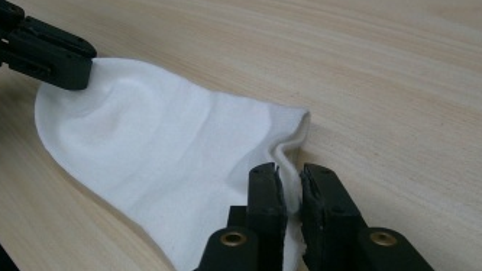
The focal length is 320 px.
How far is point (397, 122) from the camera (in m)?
0.148
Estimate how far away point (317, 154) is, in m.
0.152
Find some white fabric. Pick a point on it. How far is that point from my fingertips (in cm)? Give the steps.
Where the fingertips would meet: pixel (286, 187), depth ≈ 11.2 cm
White fabric: pixel (161, 141), depth ≈ 16.7 cm
Forward = object depth - fingertip depth = 16.7 - 11.2 = 5.5 cm
Right of the fingertips ≈ -6.2 cm
Down from the fingertips ≈ -2.1 cm
Distance = √(forward² + right² + down²) = √(5.5² + (-6.2)² + (-2.1)²) = 8.5 cm
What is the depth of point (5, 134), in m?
0.224
